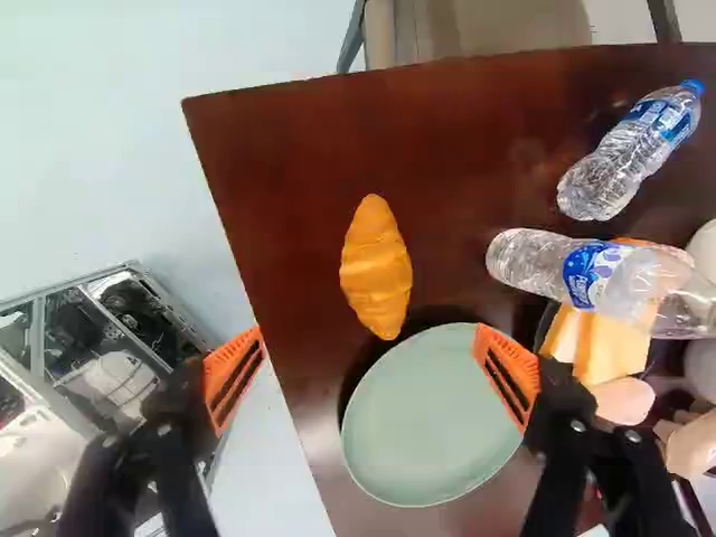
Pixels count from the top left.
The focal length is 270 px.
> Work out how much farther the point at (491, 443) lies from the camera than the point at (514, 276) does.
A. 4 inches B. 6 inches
A
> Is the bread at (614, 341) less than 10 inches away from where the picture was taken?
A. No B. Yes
A
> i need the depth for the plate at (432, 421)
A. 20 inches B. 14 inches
B
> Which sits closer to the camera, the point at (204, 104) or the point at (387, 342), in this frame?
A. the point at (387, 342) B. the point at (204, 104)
B
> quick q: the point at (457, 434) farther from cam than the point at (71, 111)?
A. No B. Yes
A
